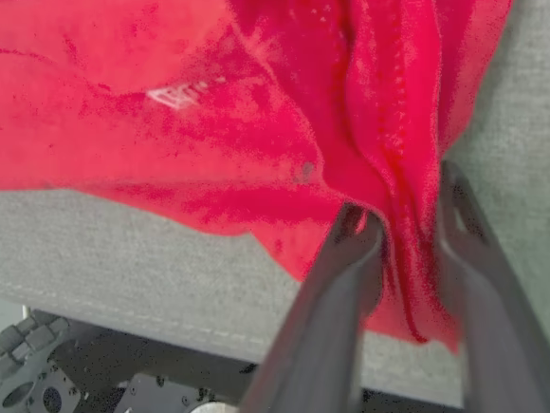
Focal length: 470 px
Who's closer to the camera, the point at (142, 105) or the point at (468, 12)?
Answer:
point at (468, 12)
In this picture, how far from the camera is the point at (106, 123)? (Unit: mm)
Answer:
157
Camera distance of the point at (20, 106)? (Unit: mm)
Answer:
175
